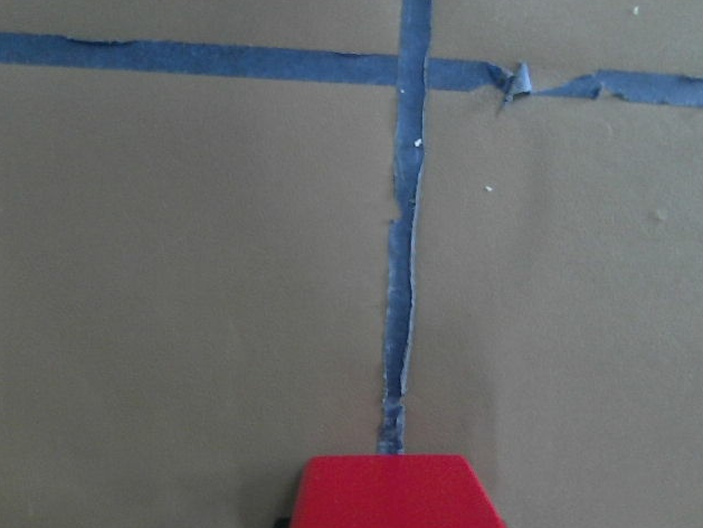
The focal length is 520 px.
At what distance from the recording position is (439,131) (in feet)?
0.543

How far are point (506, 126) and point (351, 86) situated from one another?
0.168 ft

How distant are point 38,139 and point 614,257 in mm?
186

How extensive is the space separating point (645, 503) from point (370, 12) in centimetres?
17.9

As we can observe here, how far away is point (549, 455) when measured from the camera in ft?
0.535

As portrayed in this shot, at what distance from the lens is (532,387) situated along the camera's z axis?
164 mm

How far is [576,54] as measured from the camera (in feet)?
0.547

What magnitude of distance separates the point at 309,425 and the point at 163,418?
0.148 ft

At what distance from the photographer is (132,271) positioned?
0.162 m

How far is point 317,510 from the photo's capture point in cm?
12.9

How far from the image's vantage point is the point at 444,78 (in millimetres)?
166

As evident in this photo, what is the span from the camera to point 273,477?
0.161m

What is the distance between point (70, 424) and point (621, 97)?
0.203 meters

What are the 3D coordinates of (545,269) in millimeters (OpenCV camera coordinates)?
(62, 2, 165)

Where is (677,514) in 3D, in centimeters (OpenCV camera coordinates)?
(10.4, 8.0, 16.4)

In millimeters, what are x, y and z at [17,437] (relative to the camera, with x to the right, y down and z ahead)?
(-103, 54, 160)

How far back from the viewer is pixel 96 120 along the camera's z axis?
164 millimetres

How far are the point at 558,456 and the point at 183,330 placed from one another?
124 mm
